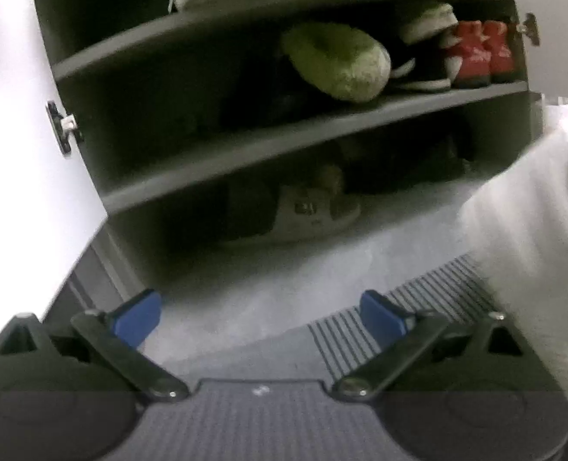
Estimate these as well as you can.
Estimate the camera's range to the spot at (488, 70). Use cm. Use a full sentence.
The range from the camera to the spot at (488, 70) is 38.6cm.
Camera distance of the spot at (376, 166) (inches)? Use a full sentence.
The spot at (376, 166) lies at roughly 23.7in from the camera.
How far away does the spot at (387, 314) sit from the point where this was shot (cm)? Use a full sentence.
The distance from the camera to the spot at (387, 314) is 10.9cm.
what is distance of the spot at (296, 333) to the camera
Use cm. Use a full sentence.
The spot at (296, 333) appears at a camera distance of 35.9cm.
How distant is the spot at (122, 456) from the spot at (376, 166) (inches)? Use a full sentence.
The spot at (376, 166) and the spot at (122, 456) sit about 24.5in from each other.
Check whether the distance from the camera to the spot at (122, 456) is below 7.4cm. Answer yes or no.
Yes.
